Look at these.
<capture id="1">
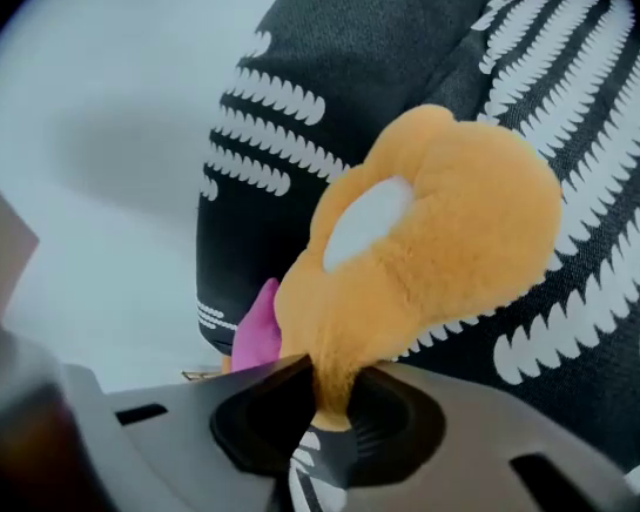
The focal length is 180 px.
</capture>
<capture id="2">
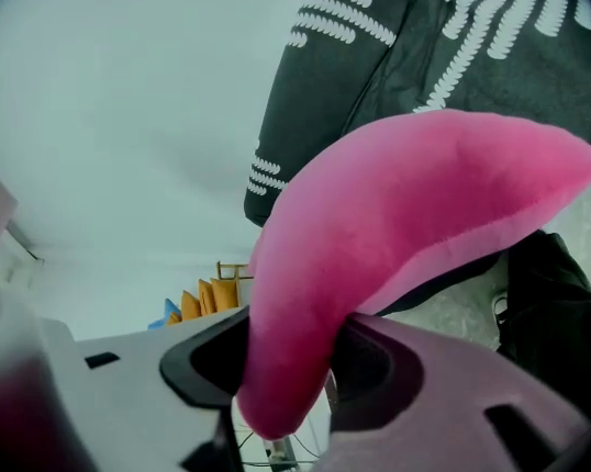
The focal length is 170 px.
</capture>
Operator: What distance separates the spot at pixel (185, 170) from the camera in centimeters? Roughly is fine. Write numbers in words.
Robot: Sixty-two centimetres
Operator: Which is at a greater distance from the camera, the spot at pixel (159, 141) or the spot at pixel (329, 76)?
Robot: The spot at pixel (159, 141)
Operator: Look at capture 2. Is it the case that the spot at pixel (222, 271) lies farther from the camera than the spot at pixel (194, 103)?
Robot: Yes
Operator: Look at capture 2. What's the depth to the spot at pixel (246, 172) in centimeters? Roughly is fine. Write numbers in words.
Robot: Seventy-two centimetres
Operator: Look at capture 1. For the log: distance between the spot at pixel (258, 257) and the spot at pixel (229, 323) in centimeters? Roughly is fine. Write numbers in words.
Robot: Thirty-nine centimetres
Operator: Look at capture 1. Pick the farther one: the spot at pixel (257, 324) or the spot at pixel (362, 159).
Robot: The spot at pixel (257, 324)
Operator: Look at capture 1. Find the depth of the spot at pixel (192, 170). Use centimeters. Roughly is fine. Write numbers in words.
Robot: Thirty-three centimetres
